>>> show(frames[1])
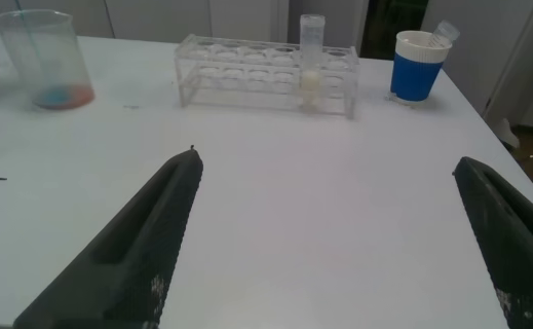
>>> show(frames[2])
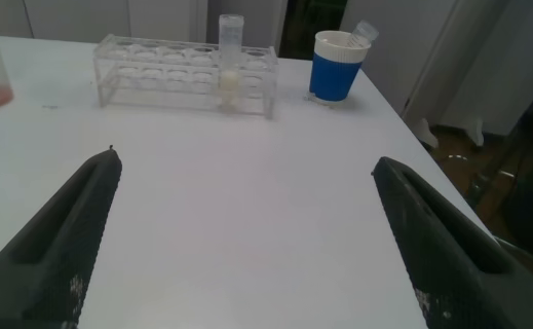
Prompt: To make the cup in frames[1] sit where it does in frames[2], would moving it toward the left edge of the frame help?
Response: Yes.

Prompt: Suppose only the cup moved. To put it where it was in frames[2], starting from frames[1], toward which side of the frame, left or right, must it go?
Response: Left.

